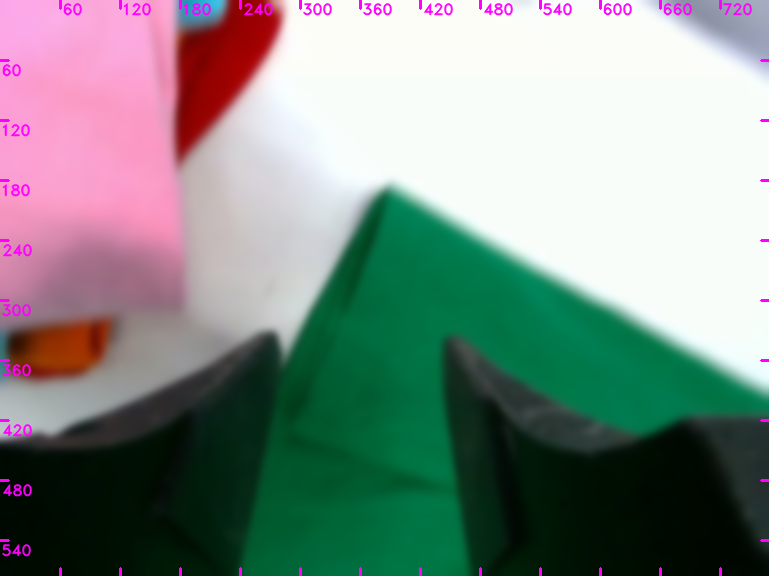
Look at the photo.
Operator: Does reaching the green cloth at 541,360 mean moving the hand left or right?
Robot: The green cloth at 541,360 lies to the gripper's right.
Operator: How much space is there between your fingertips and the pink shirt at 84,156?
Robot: Right now, the pink shirt at 84,156 is 9.8 centimetres from the gripper tips.
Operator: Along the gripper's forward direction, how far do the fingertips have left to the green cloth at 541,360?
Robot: The along-axis distance from the fingertips to the green cloth at 541,360 works out to 4.6 centimetres.
